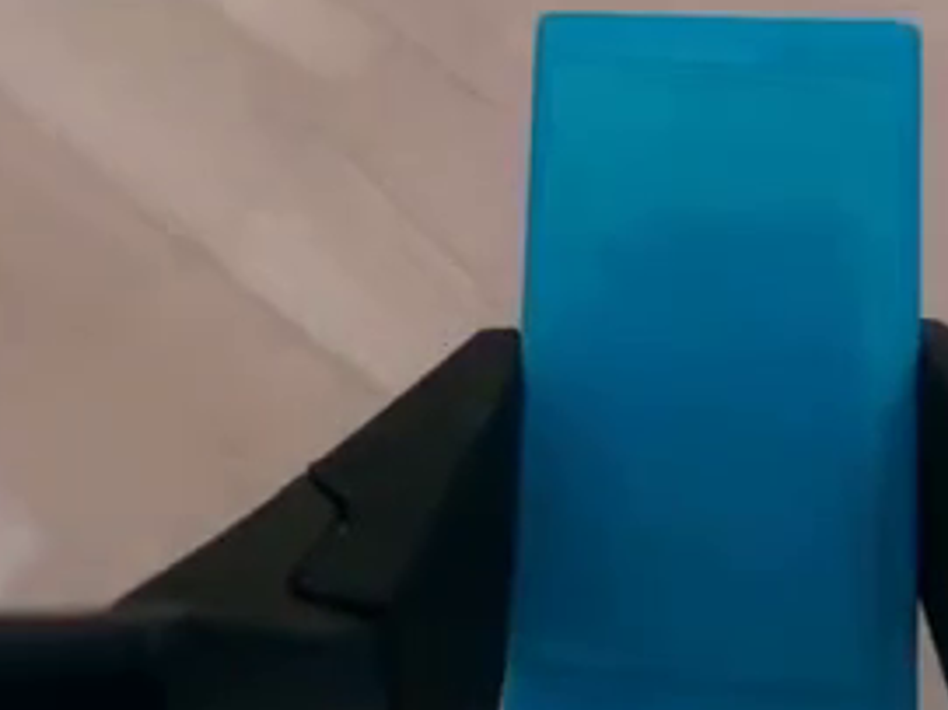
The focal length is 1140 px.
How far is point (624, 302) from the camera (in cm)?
9.4
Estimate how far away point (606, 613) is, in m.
0.090
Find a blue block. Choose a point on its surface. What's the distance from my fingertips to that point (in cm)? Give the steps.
Where the fingertips would meet: at (721, 383), depth ≈ 10.9 cm
Blue block: at (722, 285), depth ≈ 9.4 cm
Ahead = object depth - fingertip depth = 9.4 - 10.9 = -1.5 cm
Right of the fingertips ≈ -0.1 cm
Down from the fingertips ≈ -1.1 cm
Distance = sqrt(ahead^2 + right^2 + down^2) = sqrt((-1.5)^2 + (-0.1)^2 + (-1.1)^2) = 1.9 cm
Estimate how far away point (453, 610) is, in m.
0.075
